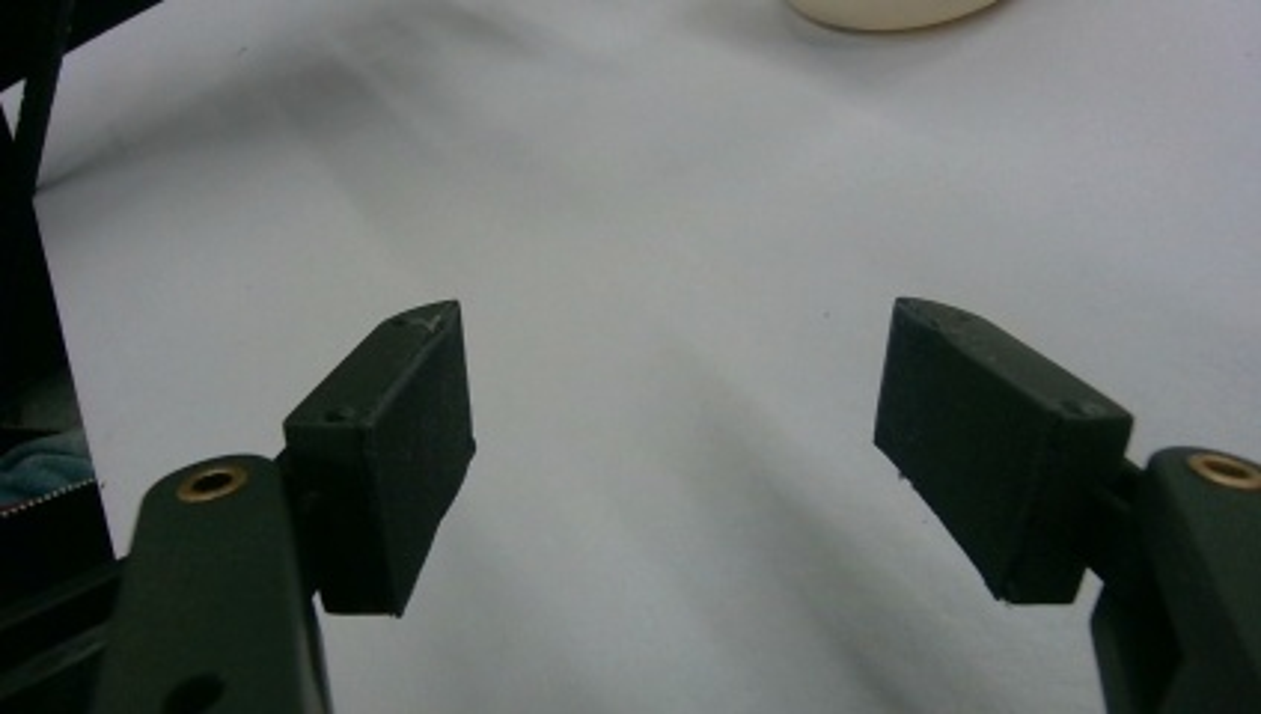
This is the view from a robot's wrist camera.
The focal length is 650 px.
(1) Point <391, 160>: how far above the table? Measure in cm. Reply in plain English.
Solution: Measured up from the table, point <391, 160> is at 0.0 centimetres.
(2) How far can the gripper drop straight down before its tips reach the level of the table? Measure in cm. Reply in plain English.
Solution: The fingertips are 4.7 centimetres off the table.
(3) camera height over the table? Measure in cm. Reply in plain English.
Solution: The camera is 14.2 centimetres above the table.
